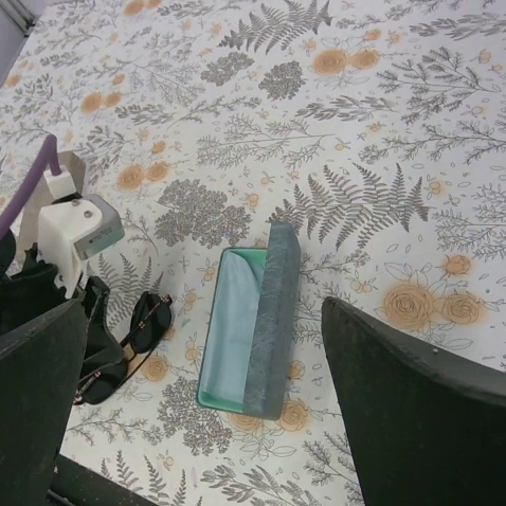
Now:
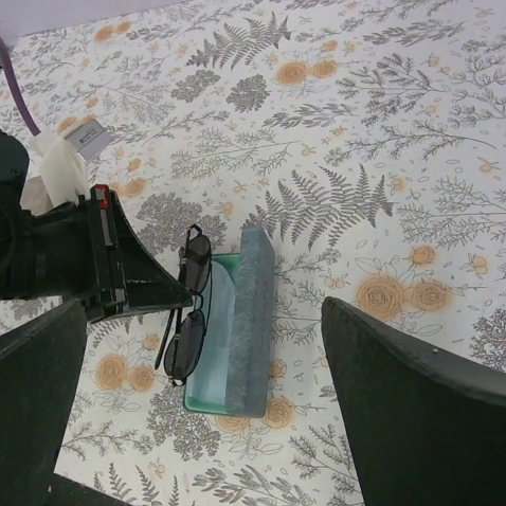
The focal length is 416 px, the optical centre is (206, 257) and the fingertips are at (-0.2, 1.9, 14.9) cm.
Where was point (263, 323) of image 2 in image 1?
[285, 324]
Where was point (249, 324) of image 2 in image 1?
[272, 326]
